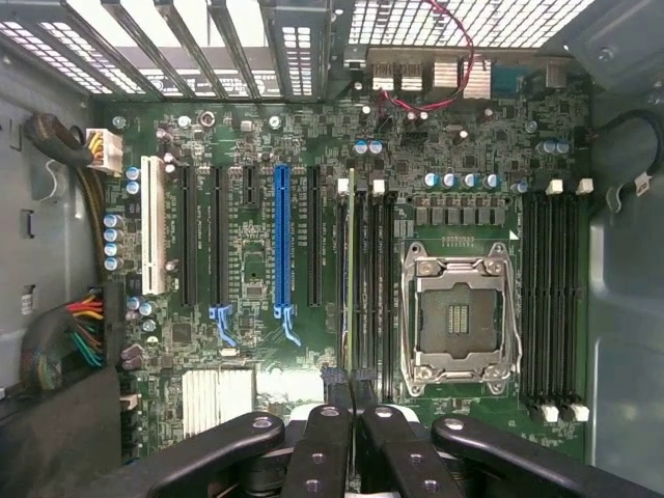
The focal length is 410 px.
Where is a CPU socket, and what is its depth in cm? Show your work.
Location: (459, 316)
Edge pixels: (460, 257), (460, 381)
Apparent size = 381 - 257 = 124 px
True size: about 8.2 cm
Depth = focal length * true size / apparent size = 410 * 8.2 / 124 = 27.1 cm
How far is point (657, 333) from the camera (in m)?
0.22
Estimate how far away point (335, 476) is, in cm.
7.7
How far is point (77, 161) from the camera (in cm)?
21.4
